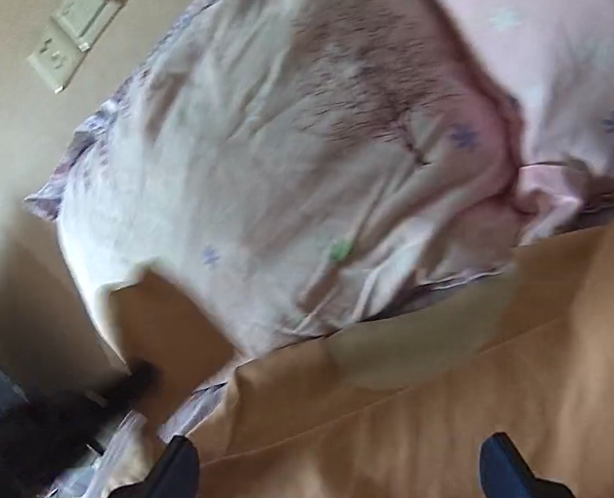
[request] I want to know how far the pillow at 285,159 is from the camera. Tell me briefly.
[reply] It's about 348 mm away.
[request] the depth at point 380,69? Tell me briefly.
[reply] 319 mm from the camera.
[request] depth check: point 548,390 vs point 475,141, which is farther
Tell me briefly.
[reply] Point 475,141 sits farther back.
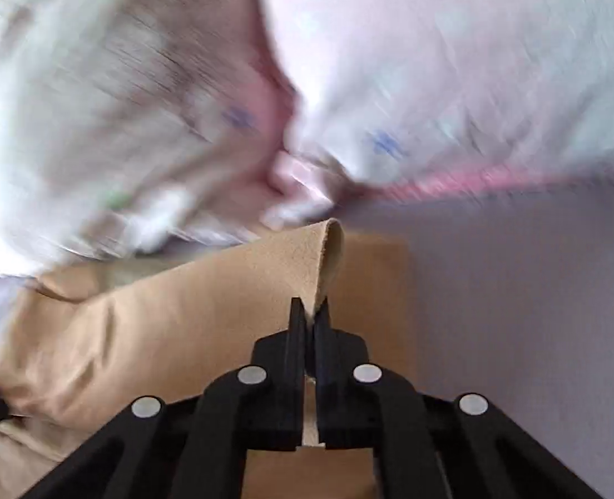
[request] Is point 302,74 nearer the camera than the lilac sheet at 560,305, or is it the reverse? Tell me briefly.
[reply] The lilac sheet at 560,305.
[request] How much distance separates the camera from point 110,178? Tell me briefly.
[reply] About 259 mm.
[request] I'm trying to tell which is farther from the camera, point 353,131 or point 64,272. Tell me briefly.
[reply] That's point 64,272.
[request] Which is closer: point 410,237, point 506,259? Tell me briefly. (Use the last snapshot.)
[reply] Closer: point 506,259
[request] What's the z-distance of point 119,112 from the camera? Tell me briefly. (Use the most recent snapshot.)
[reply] The depth is 232 mm.
